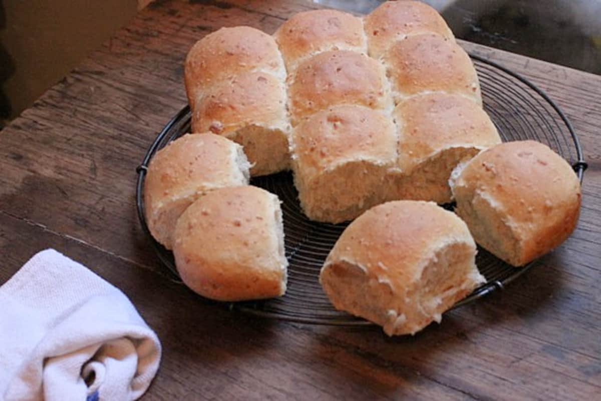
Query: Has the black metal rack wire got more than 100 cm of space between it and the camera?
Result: No
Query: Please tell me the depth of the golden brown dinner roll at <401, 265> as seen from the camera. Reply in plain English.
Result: 60.8 cm from the camera.
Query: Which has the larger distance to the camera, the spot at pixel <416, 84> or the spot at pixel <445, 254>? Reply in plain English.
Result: The spot at pixel <416, 84>, by depth.
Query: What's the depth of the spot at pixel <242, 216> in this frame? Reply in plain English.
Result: Somewhere near 64.0 cm.
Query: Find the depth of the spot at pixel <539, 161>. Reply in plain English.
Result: Close to 65.4 cm.
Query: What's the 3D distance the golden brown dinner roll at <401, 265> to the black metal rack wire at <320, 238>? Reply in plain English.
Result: 10.0 cm
